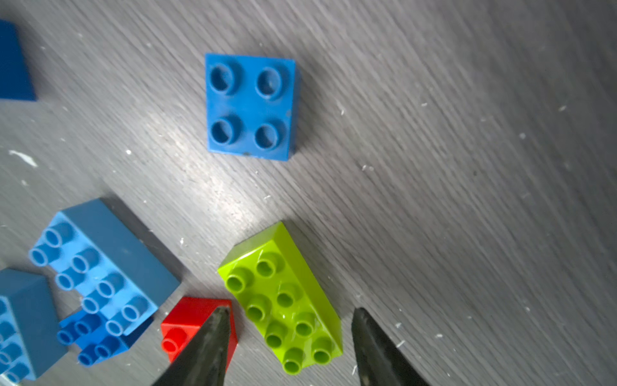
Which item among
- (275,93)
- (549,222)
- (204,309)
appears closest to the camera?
(275,93)

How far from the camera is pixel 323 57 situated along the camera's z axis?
3.40 inches

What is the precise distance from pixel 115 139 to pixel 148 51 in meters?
0.044

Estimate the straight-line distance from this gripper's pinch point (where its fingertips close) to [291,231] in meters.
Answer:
0.036

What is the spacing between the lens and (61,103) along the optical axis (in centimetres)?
10.6

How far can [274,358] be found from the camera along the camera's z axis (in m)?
0.132

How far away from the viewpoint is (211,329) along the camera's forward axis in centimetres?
7.7

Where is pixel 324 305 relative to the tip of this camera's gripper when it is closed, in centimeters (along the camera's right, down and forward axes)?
(1.1, 0.0, 1.0)

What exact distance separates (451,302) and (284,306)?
0.272 ft

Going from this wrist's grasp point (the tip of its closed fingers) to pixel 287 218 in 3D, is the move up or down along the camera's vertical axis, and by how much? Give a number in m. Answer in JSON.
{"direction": "up", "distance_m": 0.040}

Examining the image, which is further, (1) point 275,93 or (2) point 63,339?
(2) point 63,339

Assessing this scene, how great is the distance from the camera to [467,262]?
3.96 inches

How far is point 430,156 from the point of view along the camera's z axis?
0.091 meters

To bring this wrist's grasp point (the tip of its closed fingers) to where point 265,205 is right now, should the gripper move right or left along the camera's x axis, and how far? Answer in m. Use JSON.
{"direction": "left", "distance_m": 0.018}

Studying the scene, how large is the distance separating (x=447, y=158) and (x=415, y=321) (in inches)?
3.09

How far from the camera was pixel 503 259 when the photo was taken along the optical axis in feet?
0.321

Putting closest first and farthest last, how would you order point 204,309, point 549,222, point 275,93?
point 275,93 < point 549,222 < point 204,309

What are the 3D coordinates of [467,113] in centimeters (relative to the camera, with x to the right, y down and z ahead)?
(6.5, -3.0, 8.5)

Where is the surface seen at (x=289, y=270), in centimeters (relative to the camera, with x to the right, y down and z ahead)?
(-0.5, 3.0, 9.0)

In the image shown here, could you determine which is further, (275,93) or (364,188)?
(364,188)

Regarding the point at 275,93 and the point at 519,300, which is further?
the point at 519,300

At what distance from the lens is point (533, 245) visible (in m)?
0.094

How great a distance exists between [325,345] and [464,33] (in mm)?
127

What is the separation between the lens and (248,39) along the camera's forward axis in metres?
0.088

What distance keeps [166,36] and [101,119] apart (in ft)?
0.169

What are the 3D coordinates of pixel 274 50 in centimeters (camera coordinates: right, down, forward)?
(-1.1, -5.4, 8.8)

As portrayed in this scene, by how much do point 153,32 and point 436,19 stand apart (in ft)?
0.371
